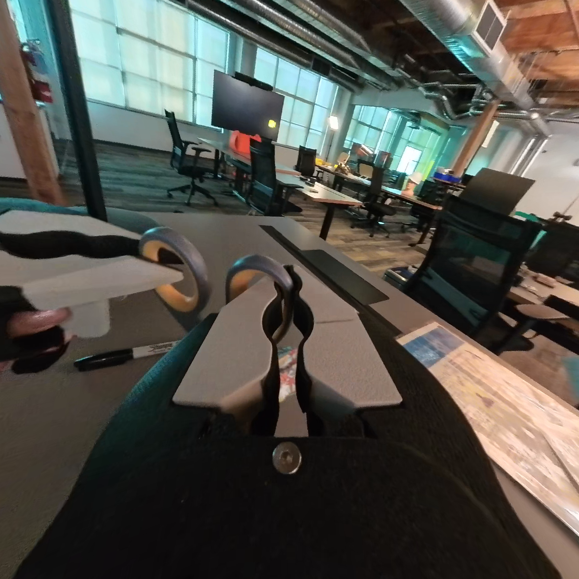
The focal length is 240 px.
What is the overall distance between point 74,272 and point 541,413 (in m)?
0.563

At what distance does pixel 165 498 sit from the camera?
0.045 metres

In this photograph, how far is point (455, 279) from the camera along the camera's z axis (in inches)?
46.49

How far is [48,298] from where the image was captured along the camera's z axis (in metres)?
0.113

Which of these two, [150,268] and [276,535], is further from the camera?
[150,268]

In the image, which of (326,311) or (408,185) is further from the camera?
(408,185)

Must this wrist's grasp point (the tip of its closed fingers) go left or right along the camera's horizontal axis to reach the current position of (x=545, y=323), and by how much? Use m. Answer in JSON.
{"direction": "right", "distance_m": 1.280}

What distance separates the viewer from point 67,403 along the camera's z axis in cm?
23.0

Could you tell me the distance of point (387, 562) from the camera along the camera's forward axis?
38 millimetres

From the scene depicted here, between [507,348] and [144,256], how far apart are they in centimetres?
148.8

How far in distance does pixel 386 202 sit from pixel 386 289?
15.382 ft

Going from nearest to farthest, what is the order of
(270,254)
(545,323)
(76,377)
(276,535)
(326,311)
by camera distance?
1. (276,535)
2. (326,311)
3. (76,377)
4. (270,254)
5. (545,323)

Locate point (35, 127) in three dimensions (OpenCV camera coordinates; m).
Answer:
(-2.032, -1.300, 1.945)

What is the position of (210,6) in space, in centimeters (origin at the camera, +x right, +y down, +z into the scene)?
(-149.1, -532.5, 457.5)

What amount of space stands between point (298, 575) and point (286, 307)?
94 millimetres

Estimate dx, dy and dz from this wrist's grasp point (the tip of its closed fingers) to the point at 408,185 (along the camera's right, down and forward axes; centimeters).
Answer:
(206.7, -178.1, 405.5)

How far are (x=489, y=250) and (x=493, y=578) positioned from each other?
1.235 metres

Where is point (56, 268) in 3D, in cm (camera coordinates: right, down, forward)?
(-11.1, -1.0, 11.6)

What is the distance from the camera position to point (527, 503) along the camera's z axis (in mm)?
249

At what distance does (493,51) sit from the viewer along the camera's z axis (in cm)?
335.9

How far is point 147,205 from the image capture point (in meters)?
2.946

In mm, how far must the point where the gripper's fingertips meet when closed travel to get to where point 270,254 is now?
468

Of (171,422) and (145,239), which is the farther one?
(145,239)

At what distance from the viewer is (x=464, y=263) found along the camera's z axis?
3.648 feet

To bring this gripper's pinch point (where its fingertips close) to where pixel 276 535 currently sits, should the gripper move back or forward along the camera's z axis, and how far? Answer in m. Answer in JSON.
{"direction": "back", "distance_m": 0.113}

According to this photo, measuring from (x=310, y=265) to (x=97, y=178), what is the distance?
0.453 metres

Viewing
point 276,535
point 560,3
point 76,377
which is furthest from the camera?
point 560,3
